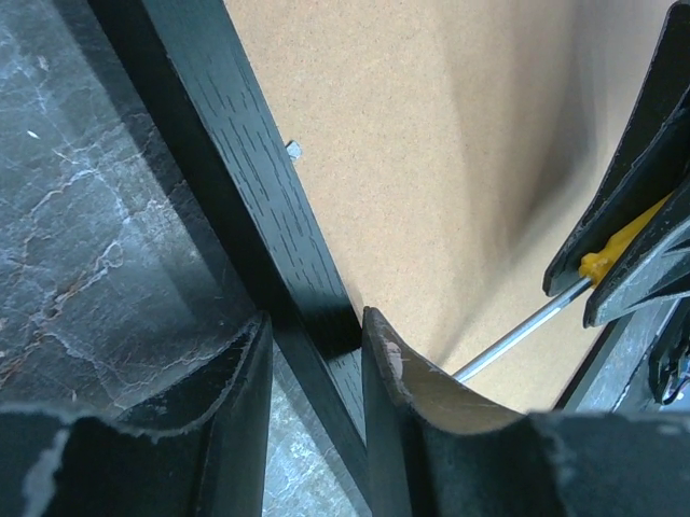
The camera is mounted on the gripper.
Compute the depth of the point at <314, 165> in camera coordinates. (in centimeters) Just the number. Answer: 13.6
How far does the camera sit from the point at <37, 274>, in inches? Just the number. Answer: 4.1
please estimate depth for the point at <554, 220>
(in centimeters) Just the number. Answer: 23.9
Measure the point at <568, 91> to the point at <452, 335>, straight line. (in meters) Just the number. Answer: 0.129
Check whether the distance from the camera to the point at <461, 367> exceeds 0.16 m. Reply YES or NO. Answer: YES.
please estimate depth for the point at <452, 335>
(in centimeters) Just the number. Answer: 19.8
